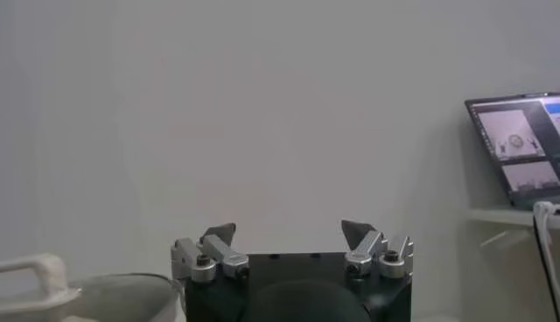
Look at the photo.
pixel x=293, y=77 depth value: 64 cm
pixel x=449, y=174 depth value: 65 cm
pixel x=514, y=19 → pixel x=88, y=81 length: 99 cm
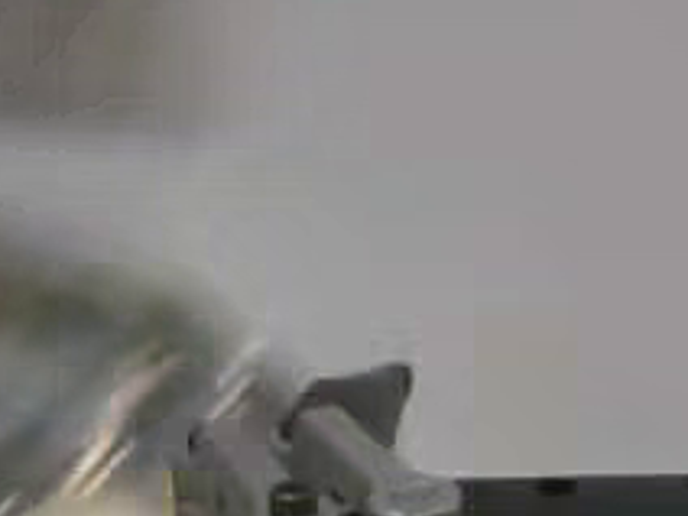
pixel x=300, y=141 depth value: 89 cm
pixel x=572, y=319 depth value: 63 cm
pixel x=572, y=319 → pixel x=274, y=50 length: 41 cm
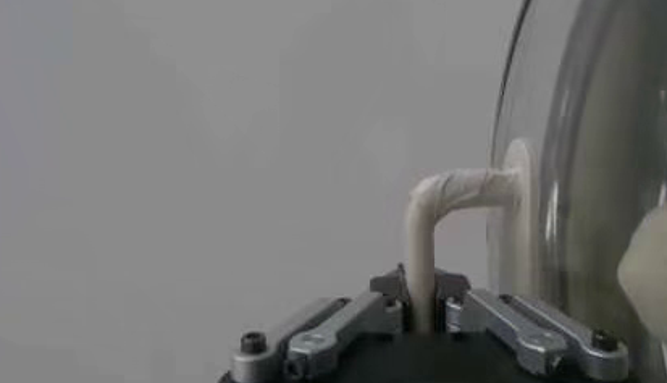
pixel x=110, y=16 depth value: 52 cm
pixel x=331, y=68 depth value: 53 cm
pixel x=110, y=16 → pixel x=196, y=122 length: 13 cm
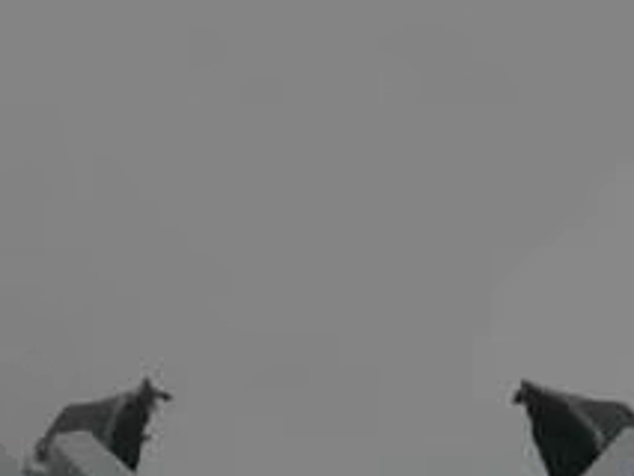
pixel x=468, y=281 depth value: 67 cm
pixel x=180, y=165 depth value: 65 cm
pixel x=468, y=281 → pixel x=605, y=81 length: 16 cm
